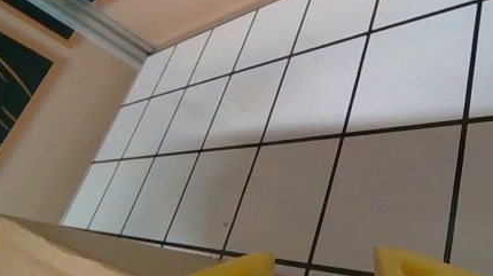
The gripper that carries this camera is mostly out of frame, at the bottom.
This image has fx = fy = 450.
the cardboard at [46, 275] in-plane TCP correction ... left by 111 millimetres, then down by 69 millimetres
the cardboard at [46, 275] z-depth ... 181 millimetres
